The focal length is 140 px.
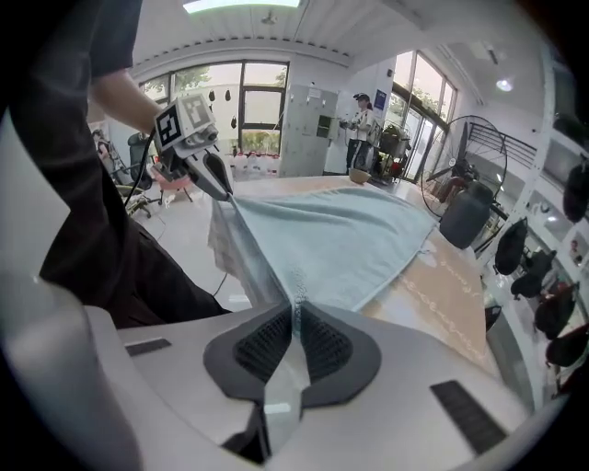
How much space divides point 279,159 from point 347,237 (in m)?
2.838

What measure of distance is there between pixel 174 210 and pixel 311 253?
222.3 centimetres

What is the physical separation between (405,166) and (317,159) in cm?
281.7

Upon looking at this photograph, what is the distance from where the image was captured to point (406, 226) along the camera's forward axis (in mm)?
329

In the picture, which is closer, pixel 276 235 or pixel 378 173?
pixel 276 235

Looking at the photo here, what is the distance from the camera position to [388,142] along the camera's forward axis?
2.618 m

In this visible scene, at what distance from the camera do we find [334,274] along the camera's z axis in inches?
7.22

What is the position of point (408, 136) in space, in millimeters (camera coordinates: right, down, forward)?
(2797, -2462, 2503)

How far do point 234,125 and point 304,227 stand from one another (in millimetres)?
3616

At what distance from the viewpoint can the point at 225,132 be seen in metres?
2.536

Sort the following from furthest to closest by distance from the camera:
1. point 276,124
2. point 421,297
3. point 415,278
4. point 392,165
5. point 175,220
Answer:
point 392,165, point 276,124, point 175,220, point 415,278, point 421,297

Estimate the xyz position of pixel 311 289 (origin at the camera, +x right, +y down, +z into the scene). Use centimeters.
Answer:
(1.7, 6.7, 16.0)

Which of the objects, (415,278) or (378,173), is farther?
(378,173)

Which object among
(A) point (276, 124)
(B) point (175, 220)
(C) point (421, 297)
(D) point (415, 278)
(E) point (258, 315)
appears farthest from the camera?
(A) point (276, 124)

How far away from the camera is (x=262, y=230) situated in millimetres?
220

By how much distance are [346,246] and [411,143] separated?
5320mm

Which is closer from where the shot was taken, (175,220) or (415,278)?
(415,278)

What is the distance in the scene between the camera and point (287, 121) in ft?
7.140

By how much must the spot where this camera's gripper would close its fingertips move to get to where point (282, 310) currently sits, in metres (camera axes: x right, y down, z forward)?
(-0.004, 0.003, -0.012)

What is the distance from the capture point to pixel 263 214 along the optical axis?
25.1 cm

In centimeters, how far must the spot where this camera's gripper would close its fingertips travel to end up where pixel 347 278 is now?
10.7

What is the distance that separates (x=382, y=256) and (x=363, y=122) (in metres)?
3.792

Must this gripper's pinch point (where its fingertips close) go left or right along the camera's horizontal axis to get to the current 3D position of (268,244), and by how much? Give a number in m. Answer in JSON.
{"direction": "left", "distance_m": 0.035}

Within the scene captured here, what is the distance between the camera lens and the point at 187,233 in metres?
1.284

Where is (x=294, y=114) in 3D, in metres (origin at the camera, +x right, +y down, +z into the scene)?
(-0.060, -2.215, 2.101)

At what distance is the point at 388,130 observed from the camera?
256.8 centimetres

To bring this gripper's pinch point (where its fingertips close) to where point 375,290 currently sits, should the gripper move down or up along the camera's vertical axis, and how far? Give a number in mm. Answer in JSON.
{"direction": "down", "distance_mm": 25}
